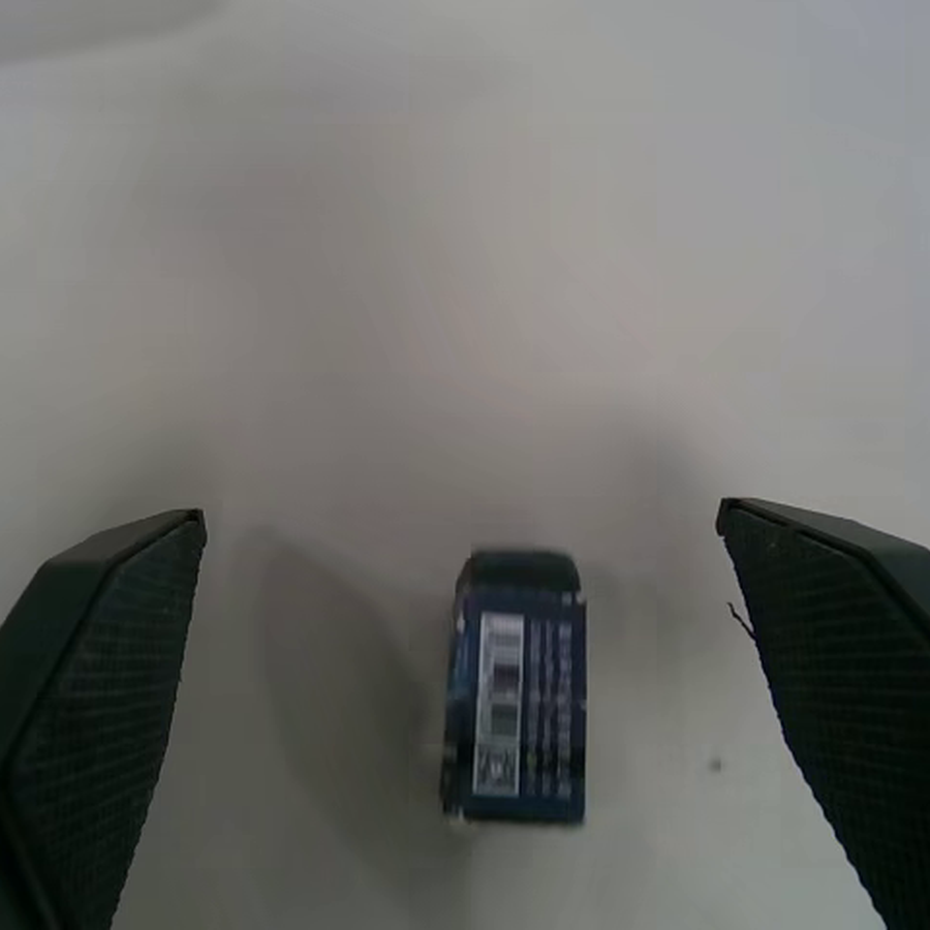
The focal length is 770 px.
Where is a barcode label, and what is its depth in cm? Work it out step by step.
Pixel: (500, 657)
Opposite edges: (495, 795), (503, 615)
Size in pixels = √((503 − 495)² + (795 − 615)²) = 180 px
Physical size ≈ 2.0 cm
Distance from the camera = focal length × physical size ÷ size in pixels = 770 × 2.0 ÷ 180 = 8.6 cm
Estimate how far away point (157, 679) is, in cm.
8.3
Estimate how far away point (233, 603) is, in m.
0.104
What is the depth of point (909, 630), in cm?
6.4
